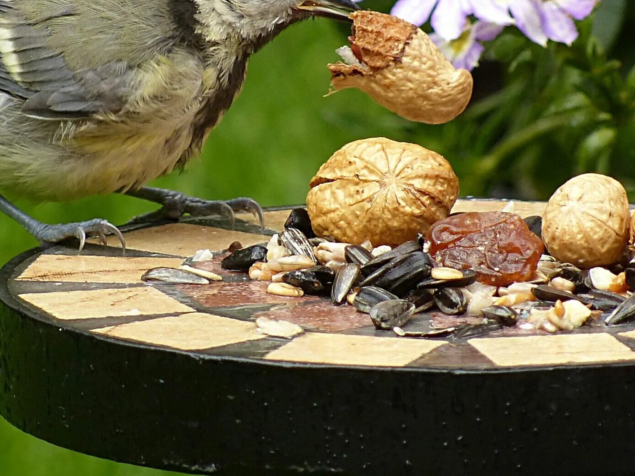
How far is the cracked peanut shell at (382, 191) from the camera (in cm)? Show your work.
Edge pixels: (307, 192), (458, 192)
True size ~ 2.7 cm
Apparent size = 458 - 307 = 151 px
Focal length ~ 11680 px
Depth = focal length * true size / apparent size = 11680 * 2.7 / 151 = 208.8 cm
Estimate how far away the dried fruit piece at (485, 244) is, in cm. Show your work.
Edge pixels: (428, 249), (544, 249)
True size ~ 2.0 cm
Apparent size = 544 - 428 = 116 px
Depth = focal length * true size / apparent size = 11680 * 2.0 / 116 = 201.4 cm
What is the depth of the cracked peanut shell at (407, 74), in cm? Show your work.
Edge pixels: (339, 51), (472, 90)
True size ~ 2.5 cm
Apparent size = sqrt((472 - 339)**2 + (90 - 51)**2) = 139 px
Depth = focal length * true size / apparent size = 11680 * 2.5 / 139 = 210.1 cm
